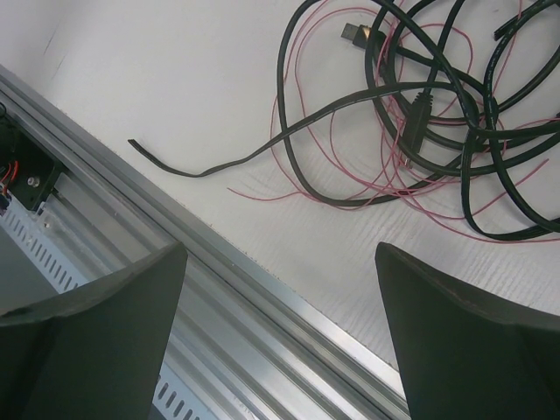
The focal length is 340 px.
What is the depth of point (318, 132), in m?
0.288
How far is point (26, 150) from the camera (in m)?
0.414
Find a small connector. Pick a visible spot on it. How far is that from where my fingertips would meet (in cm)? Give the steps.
Where the fingertips would meet: pixel (277, 254), depth: about 14.9 cm
Small connector: pixel (413, 136), depth: about 23.8 cm
Forward = object depth - fingertip depth = 23.8 - 14.9 = 8.9 cm
Right of the fingertips: about 9.4 cm
Down from the fingertips: about -7.3 cm
Total distance = sqrt(forward^2 + right^2 + down^2) = sqrt(8.9^2 + 9.4^2 + (-7.3)^2) = 14.9 cm
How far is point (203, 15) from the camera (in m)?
0.352
